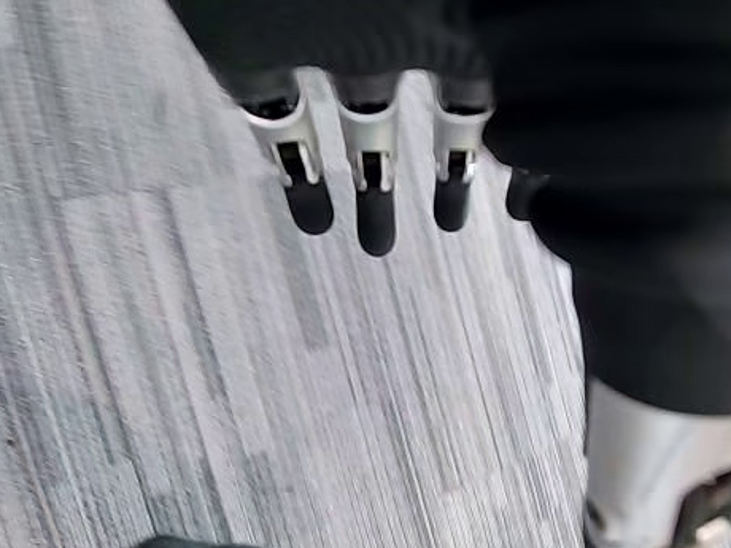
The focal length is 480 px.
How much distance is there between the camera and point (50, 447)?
50.4cm

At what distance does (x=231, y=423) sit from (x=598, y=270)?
1.848 ft

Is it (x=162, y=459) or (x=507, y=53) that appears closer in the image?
(x=507, y=53)

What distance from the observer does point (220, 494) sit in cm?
54.5

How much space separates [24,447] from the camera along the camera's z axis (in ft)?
1.631

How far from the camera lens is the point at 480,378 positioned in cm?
69.7

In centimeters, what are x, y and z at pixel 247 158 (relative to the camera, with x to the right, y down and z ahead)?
(-14.0, -13.8, 62.8)

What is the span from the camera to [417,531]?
2.031 feet

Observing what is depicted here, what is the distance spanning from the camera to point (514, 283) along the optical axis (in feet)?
2.457

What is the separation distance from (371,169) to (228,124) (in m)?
0.510

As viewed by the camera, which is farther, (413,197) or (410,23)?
(413,197)

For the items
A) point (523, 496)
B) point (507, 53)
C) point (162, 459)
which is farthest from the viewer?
point (523, 496)

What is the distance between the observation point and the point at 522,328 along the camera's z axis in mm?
741

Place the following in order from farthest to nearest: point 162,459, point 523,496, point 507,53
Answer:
point 523,496
point 162,459
point 507,53

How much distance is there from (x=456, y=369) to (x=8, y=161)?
1.846 ft

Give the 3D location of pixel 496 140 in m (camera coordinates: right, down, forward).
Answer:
(0.018, -0.018, 0.067)

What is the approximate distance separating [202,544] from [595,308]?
0.585 meters

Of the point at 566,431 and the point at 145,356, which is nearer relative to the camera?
the point at 145,356

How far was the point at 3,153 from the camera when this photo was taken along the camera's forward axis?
1.796 ft

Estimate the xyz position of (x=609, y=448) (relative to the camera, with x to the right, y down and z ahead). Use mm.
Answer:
(39, 28, 71)

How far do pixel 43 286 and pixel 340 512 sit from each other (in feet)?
1.342

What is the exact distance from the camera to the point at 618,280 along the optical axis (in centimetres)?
5.9

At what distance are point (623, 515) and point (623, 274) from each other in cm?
4.6
